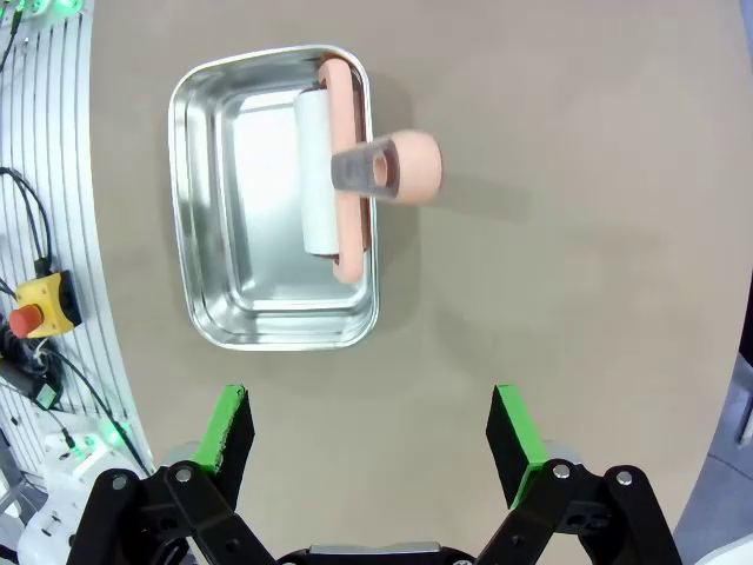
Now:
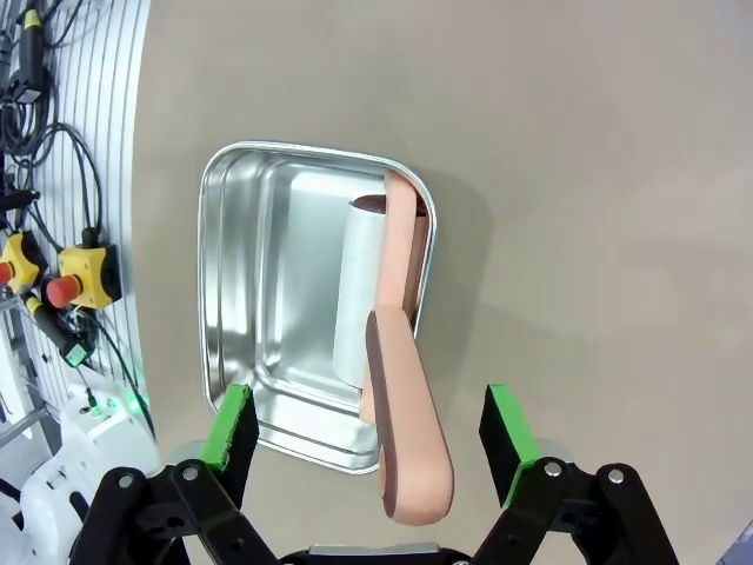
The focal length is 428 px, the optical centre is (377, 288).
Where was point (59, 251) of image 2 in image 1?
[13, 296]
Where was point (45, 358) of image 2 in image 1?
[14, 421]
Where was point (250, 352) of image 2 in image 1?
[223, 278]
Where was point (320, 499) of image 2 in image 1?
[322, 431]
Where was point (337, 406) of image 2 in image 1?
[317, 308]
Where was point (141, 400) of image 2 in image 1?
[120, 427]
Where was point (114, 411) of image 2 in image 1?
[94, 448]
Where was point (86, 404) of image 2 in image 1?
[65, 449]
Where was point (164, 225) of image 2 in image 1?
[126, 190]
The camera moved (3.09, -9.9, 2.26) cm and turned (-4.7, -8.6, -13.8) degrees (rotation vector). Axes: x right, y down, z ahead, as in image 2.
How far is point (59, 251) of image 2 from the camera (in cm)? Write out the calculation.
In image 1: (13, 296)
Lens distortion: too large to triangulate
Estimated depth ~ 54.2 cm
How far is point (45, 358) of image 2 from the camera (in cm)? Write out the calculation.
In image 1: (14, 421)
Lens distortion: too large to triangulate
Estimated depth ~ 66.3 cm
